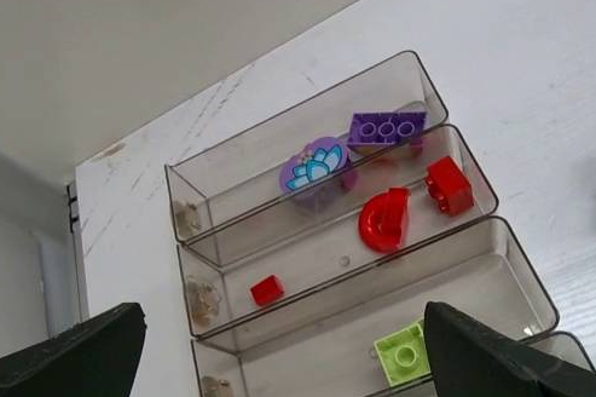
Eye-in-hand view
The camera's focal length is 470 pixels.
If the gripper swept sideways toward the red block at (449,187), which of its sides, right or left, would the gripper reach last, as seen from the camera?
right
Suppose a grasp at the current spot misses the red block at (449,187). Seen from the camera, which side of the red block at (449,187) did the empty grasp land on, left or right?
left
